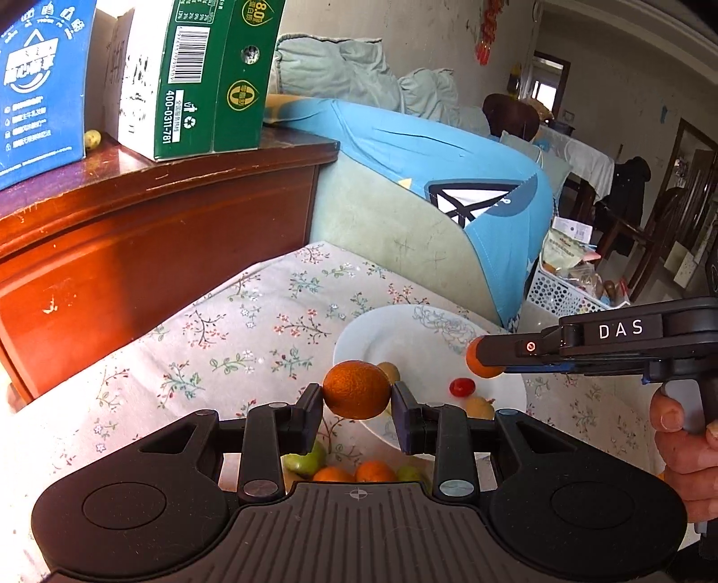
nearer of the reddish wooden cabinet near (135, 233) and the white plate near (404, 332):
The reddish wooden cabinet.
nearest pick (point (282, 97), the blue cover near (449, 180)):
The blue cover near (449, 180).
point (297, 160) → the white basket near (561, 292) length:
111.6 centimeters.
